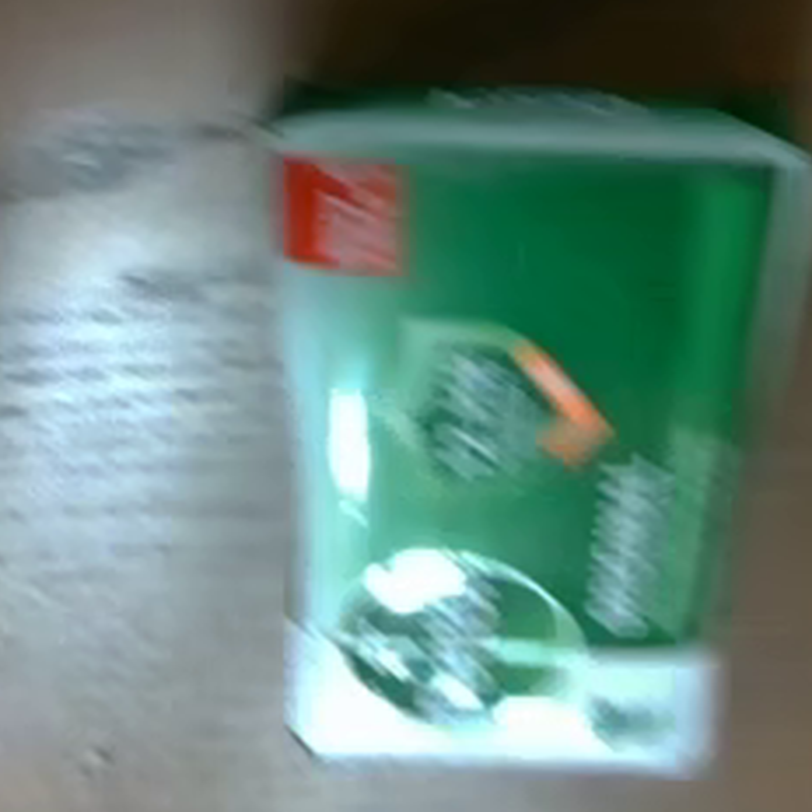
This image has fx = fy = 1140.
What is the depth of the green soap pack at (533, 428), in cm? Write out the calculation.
Actual size ~ 5.0 cm
Endpoints: (291, 420), (746, 436)
Apparent size = sqrt((746 - 291)**2 + (436 - 420)**2) = 455 px
Depth = focal length * actual size / apparent size = 1140 * 5.0 / 455 = 12.5 cm
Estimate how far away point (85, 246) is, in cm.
14.4
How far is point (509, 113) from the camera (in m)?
0.12
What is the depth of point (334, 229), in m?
0.11
